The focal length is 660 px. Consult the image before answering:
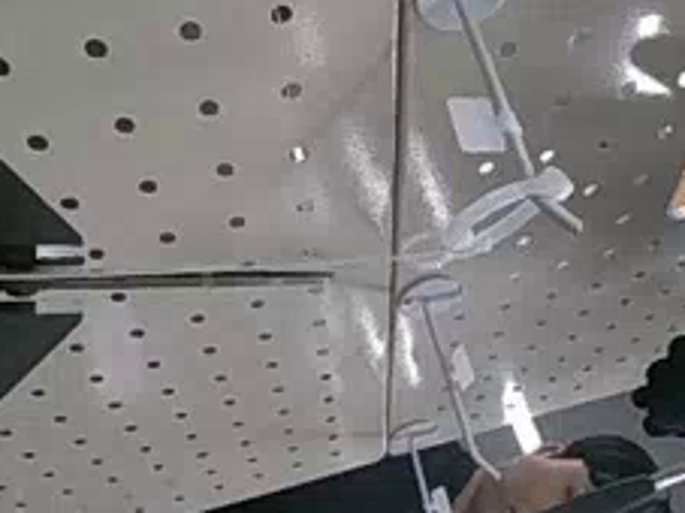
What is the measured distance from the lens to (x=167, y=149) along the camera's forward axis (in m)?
0.236

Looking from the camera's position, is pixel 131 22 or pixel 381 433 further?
pixel 381 433

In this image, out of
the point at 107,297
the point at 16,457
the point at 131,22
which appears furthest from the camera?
the point at 16,457

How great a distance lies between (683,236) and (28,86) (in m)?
0.341

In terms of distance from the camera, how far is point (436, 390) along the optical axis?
1.448ft

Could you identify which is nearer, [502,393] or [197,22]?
[197,22]

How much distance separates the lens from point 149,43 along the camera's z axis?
0.206m

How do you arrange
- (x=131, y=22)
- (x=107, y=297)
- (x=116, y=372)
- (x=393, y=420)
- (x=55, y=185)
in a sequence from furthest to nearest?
(x=393, y=420) → (x=116, y=372) → (x=107, y=297) → (x=55, y=185) → (x=131, y=22)

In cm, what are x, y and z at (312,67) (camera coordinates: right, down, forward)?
(-1.0, -6.4, 22.8)

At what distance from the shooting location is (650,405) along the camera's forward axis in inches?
12.42

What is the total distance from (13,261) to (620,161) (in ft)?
0.884

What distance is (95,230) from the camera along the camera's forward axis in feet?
0.837

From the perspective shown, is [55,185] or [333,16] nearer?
[333,16]

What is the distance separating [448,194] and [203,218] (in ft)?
0.354

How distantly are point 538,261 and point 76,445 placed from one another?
27.9 centimetres

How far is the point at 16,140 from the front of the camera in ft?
0.716

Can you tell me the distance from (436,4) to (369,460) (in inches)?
14.69

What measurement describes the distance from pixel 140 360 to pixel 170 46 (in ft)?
0.566

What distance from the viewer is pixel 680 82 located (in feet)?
0.918

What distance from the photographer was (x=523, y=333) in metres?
0.411

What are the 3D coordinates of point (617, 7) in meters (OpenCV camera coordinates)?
(0.100, -0.091, 0.242)

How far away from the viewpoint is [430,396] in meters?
0.447

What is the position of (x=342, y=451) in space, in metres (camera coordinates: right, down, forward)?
(0.000, 0.144, 0.475)
